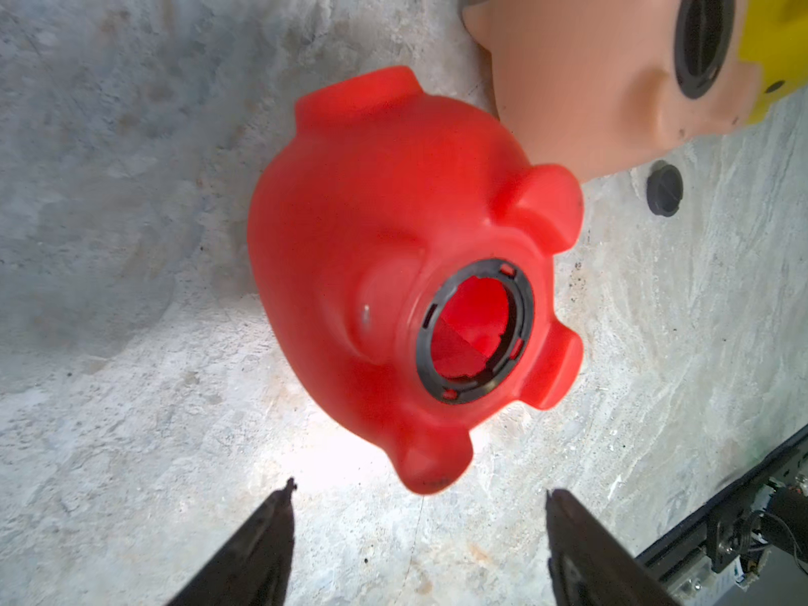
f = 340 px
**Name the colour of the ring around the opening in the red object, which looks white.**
It's black, not white.

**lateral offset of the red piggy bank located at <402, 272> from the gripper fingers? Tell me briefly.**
Just about 4 mm left.

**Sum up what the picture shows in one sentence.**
A gripper's fingers point towards a few colourful piggy banks lying on a worn grey surface.

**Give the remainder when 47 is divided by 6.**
5

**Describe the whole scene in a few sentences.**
A red piggy bank lies on a mottled grey surface with its underside showing and the hole in its base open. A peach-coloured one and part of a yellow object are beside it at the top right, with a small black round piece nearby. Two dark, blurry gripper fingers reach in from the bottom edge.

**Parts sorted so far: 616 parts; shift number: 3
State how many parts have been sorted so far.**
616 parts

